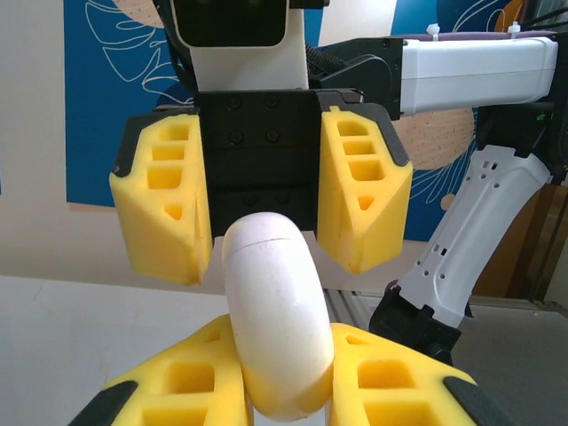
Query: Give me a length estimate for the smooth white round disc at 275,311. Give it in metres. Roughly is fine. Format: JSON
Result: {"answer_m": 0.04}
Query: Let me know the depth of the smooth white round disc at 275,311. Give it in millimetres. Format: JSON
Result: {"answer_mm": 64}
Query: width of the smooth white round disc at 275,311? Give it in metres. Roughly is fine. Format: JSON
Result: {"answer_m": 0.02}
